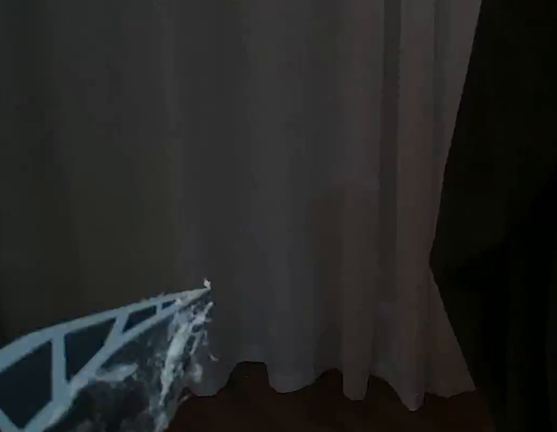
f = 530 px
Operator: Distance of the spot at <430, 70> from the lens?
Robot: Roughly 0.95 meters.
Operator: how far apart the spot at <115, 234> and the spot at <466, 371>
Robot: Straight line: 0.86 meters.
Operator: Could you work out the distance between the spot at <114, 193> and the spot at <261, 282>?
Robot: About 0.37 meters, straight-line.
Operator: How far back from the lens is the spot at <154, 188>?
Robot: 1.17 meters.
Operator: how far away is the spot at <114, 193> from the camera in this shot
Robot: Its depth is about 1.21 meters.
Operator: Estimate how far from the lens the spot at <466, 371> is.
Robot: Its depth is about 1.20 meters.
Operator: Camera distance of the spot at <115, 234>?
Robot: Close to 1.24 meters.
